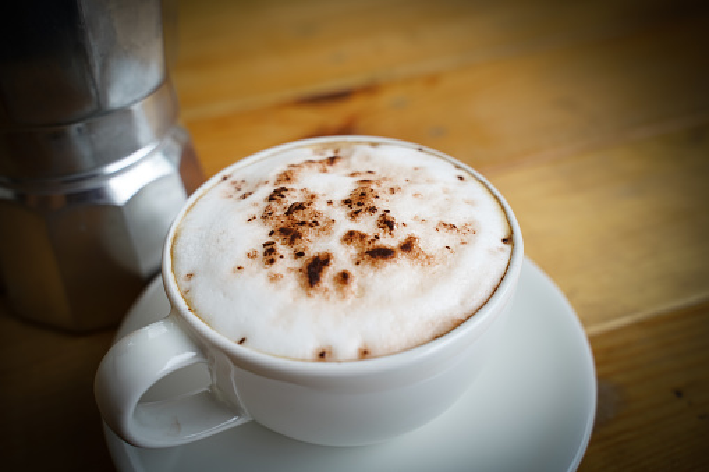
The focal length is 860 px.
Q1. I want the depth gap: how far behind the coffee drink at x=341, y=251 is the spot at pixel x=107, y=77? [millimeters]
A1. 40 mm

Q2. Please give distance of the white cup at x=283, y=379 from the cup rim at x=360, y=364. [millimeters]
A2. 21 mm

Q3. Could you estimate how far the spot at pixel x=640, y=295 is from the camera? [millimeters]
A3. 335 mm

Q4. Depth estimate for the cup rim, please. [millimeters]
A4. 224 mm

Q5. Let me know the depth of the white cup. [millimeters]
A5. 228 mm

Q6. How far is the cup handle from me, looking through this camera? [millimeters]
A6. 234 mm

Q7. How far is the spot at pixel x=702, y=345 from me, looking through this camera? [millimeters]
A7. 311 mm

